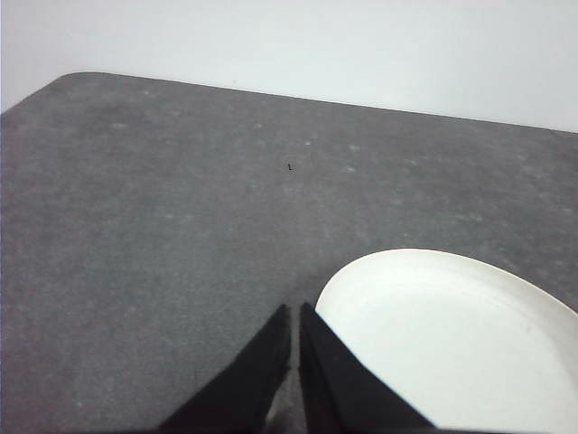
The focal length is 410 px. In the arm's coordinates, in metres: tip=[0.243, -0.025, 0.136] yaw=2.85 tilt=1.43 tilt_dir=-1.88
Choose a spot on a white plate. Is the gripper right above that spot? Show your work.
White plate: pixel (476, 347)
Going straight down, the gripper lands: below the picture
Gap right in the picture ≈ 0.139 m
Gap up in the picture ≈ 0.114 m
Picture right, in the arm's axes = (cos(yaw), sin(yaw)) = (cos(2.85), sin(2.85)) = (-0.958, 0.287)
Picture up, in the arm's axes = (-sin(yaw), cos(yaw)) = (-0.287, -0.958)
Move = gap right × picture right + gap up × picture up = 0.139 × (-0.958, 0.287) + 0.114 × (-0.287, -0.958) = (-0.166, -0.069) m
Target = tip + move = (0.243, -0.025) + (-0.166, -0.069) = (0.077, -0.094) m
Length of the move = √((-0.166)² + (-0.069)²) = 0.180 m
Lined up (within 0.02 m)? 0.180 ≥ 0.02, so no
